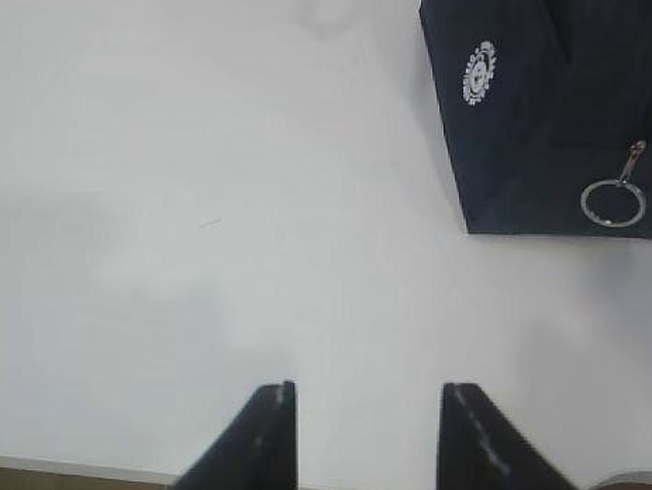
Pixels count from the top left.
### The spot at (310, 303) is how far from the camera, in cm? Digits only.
34.8

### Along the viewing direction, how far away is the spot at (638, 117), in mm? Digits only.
290

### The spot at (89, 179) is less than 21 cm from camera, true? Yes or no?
No

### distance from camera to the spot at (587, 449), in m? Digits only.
0.305

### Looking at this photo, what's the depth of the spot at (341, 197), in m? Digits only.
0.389

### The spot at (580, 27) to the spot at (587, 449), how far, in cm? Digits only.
18.1

